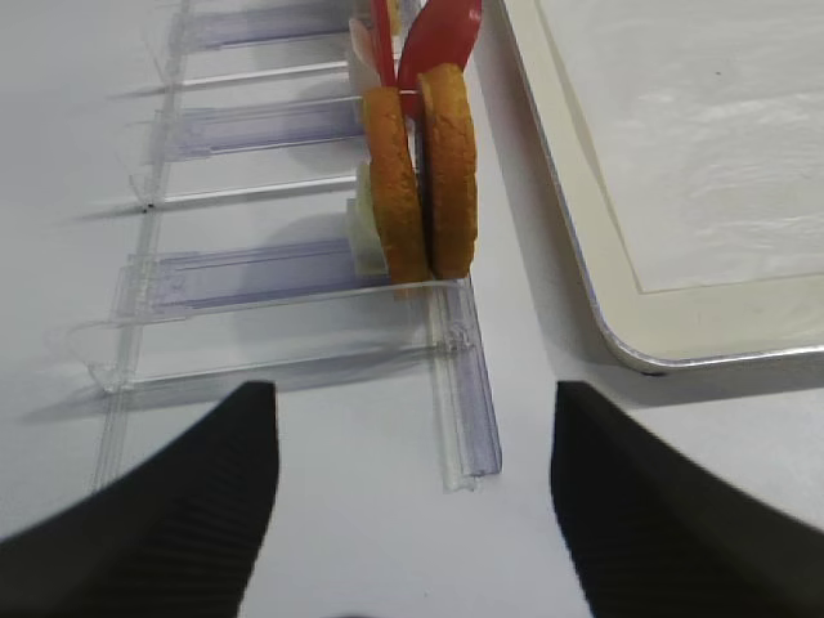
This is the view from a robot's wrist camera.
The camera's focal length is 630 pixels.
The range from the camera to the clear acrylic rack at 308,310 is 331 millimeters.
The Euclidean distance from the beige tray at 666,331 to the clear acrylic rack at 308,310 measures 180 millimeters.
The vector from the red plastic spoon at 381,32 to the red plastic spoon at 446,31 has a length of 40 millimeters.
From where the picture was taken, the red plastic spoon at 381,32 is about 339 millimeters away.
